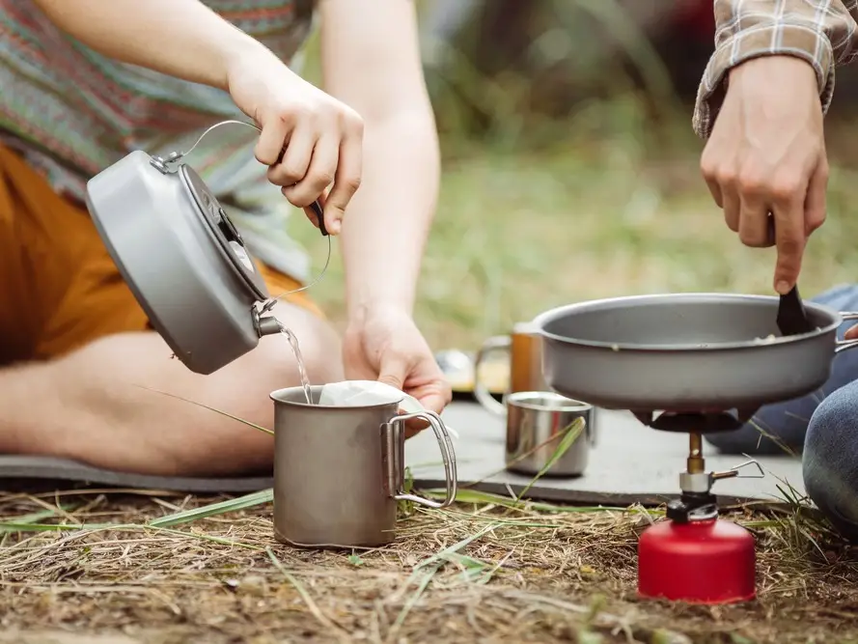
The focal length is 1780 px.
Before the grasp: does the camping kettle at [182, 258] fit within a 0.072 meters grip aperture?
No.
How long is it, the kettle lid? Tell me briefly.
Around 0.12 meters long.
how long is the red gas canister actually, not in the image
Tell me briefly.
0.08 meters or so.
